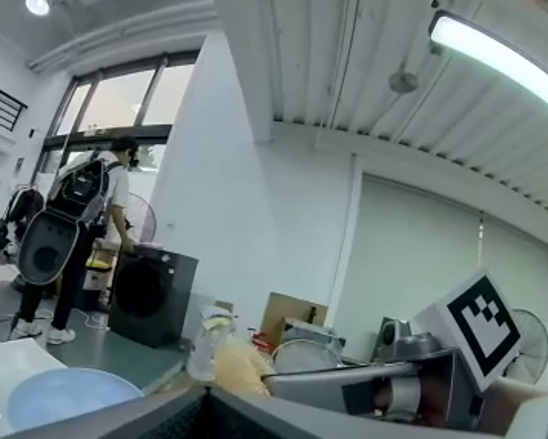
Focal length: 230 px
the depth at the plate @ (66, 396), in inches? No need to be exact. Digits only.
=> 9
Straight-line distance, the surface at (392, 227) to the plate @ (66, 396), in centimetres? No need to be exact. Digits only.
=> 288
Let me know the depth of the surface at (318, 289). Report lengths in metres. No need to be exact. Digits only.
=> 2.31
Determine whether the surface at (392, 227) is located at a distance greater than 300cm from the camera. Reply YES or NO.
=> NO
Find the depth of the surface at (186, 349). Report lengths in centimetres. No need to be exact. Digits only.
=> 172
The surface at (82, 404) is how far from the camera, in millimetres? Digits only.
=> 227
